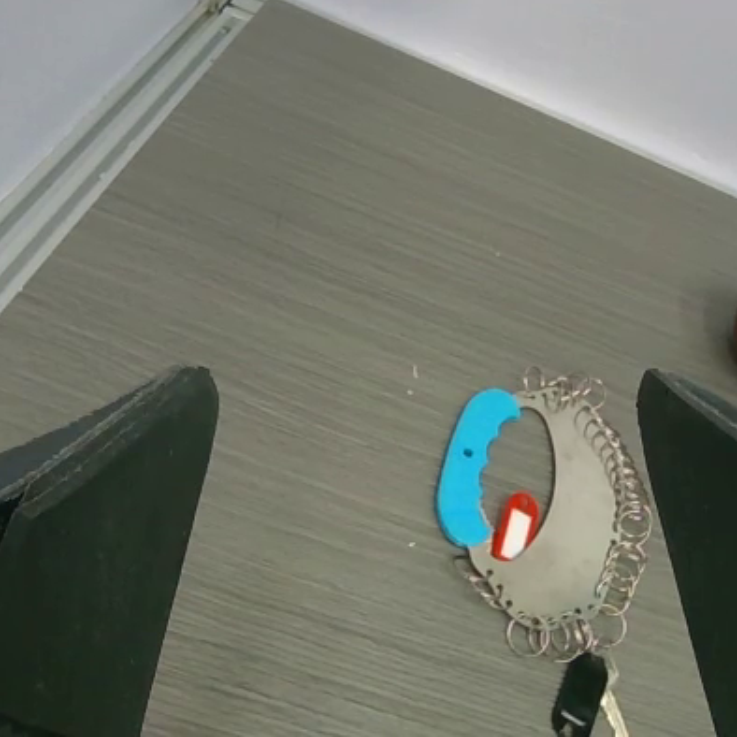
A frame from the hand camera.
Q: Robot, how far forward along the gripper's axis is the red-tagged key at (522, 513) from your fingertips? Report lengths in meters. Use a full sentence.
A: Along the gripper's pointing direction, the red-tagged key at (522, 513) lies ahead of the fingertips by 0.099m.
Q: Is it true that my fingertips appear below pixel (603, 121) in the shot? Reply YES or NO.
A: YES.
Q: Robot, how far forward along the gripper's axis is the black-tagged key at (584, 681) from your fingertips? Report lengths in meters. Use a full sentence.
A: Along the gripper's pointing direction, the black-tagged key at (584, 681) lies ahead of the fingertips by 0.008m.
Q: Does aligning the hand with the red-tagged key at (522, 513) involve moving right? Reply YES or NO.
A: YES
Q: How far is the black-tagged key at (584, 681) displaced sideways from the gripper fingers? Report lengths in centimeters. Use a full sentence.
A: The arm's lateral step to align the jaws with the black-tagged key at (584, 681) is 8.0cm to the right.
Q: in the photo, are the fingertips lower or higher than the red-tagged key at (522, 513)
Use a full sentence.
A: The fingertips are higher in the photo.
